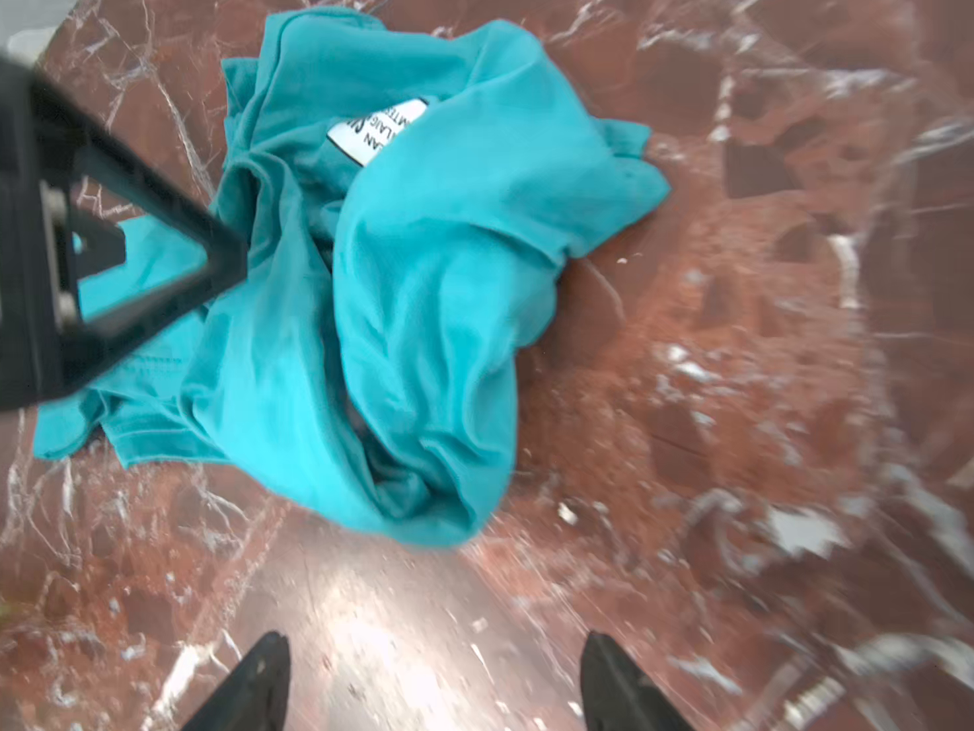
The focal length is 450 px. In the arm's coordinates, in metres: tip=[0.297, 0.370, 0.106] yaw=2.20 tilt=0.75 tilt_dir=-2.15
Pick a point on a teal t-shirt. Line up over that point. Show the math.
Teal t-shirt: at (337, 377)
Spot straight below the gripper: (498, 580)
Error right in the picture: about -0.041 m
Error up in the picture: about 0.067 m
Picture right, in the arm's axes = (cos(yaw), sin(yaw)) = (cos(2.20), sin(2.20)) = (-0.589, 0.808)
Picture up, in the arm's axes = (-sin(yaw), cos(yaw)) = (-0.808, -0.589)
Move = error right * picture right + error up * picture up = -0.041 * (-0.589, 0.808) + 0.067 * (-0.808, -0.589) = (-0.030, -0.073) m
Target = tip + move = (0.297, 0.370) + (-0.030, -0.073) = (0.267, 0.297) m
Length of the move = sqrt((-0.030)^2 + (-0.073)^2) = 0.079 m
Lined up to begin with (within 0.02 m)? 0.079 >= 0.02, so no
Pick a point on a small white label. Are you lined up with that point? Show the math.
Small white label: at (364, 135)
Spot straight below the gripper: (498, 580)
Error right in the picture: about -0.042 m
Error up in the picture: about 0.167 m
Picture right, in the arm's axes = (cos(yaw), sin(yaw)) = (cos(2.20), sin(2.20)) = (-0.589, 0.808)
Picture up, in the arm's axes = (-sin(yaw), cos(yaw)) = (-0.808, -0.589)
Move = error right * picture right + error up * picture up = -0.042 * (-0.589, 0.808) + 0.167 * (-0.808, -0.589) = (-0.110, -0.132) m
Target = tip + move = (0.297, 0.370) + (-0.110, -0.132) = (0.187, 0.238) m
Length of the move = sqrt((-0.110)^2 + (-0.132)^2) = 0.172 m
Lined up (within 0.02 m)? 0.172 >= 0.02, so no
